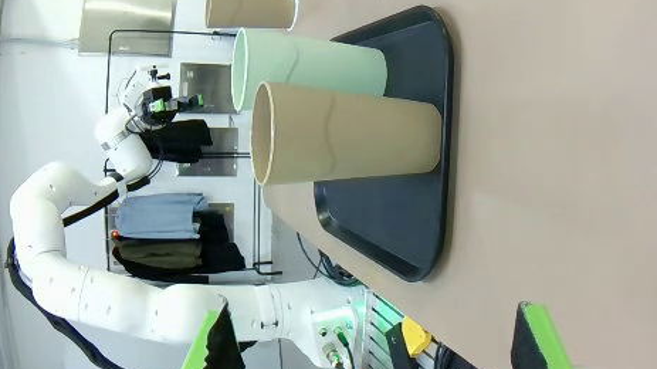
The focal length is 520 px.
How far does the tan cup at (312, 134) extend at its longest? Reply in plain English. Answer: About 16.9 cm, I think.
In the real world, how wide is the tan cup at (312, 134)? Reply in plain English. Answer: It measures about 6.9 cm.
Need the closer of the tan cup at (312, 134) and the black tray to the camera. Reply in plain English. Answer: The tan cup, by the look of it.
